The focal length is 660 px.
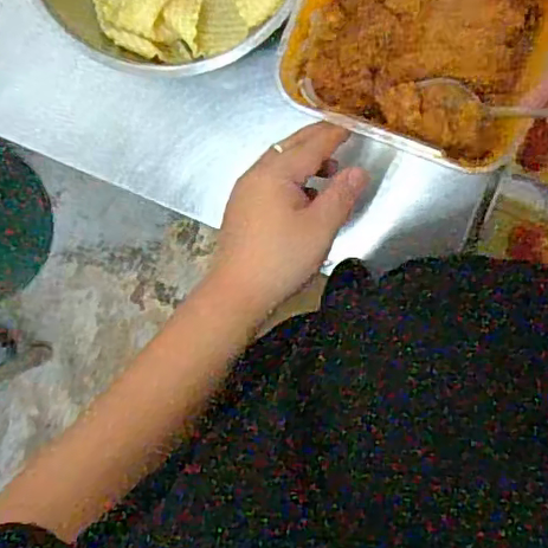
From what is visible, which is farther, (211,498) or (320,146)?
(320,146)

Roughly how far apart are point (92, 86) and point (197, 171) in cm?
13.6

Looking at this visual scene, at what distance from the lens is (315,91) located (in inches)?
19.66

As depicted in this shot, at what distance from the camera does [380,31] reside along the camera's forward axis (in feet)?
1.597

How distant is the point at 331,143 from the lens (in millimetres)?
463

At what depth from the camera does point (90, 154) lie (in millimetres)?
694

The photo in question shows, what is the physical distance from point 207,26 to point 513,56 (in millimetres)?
274

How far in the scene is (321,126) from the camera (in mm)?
459

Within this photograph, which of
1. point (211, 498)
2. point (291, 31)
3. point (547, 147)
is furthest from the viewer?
point (547, 147)

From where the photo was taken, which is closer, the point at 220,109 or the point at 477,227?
the point at 477,227

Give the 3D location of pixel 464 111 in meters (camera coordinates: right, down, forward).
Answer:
(0.131, -0.112, 0.438)

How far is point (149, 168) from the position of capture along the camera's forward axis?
67.8 centimetres

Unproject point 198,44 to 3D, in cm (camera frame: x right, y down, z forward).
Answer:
(-6.8, -20.6, 58.3)

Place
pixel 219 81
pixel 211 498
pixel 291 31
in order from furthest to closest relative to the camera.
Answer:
1. pixel 219 81
2. pixel 291 31
3. pixel 211 498

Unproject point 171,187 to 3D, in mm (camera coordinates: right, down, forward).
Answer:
(-104, -90, 678)

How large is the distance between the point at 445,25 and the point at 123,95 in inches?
13.38

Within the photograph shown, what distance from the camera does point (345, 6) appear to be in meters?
0.484

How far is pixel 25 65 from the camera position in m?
0.670

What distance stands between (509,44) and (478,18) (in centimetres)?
3.0

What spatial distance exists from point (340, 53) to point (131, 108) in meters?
0.252

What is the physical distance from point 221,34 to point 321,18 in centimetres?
14.0

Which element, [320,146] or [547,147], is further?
[547,147]

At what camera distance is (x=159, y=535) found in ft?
1.213
